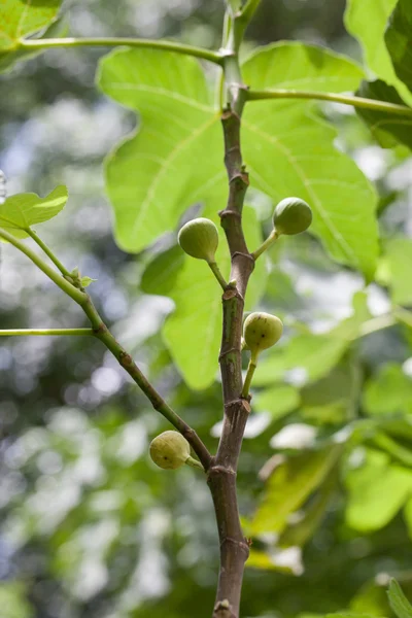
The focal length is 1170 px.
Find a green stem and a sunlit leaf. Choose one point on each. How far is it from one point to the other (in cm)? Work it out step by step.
Green stem: pixel (123, 41), depth ≈ 75.0 cm
Sunlit leaf: pixel (205, 309), depth ≈ 82.0 cm
Difference in the image plane ≈ 17.9 cm
Depth difference = 82.0 - 75.0 = 7.0 cm
Straight-line distance = sqrt(difference in the image plane^2 + depth difference^2) = sqrt(17.9^2 + 7.0^2) = 19.2 cm
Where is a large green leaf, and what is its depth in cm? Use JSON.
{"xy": [309, 150], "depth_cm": 81.7}
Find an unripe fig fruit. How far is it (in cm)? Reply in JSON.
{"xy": [199, 239], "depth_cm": 58.5}
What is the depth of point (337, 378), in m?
1.06
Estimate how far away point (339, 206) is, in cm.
81.6
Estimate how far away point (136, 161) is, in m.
0.86
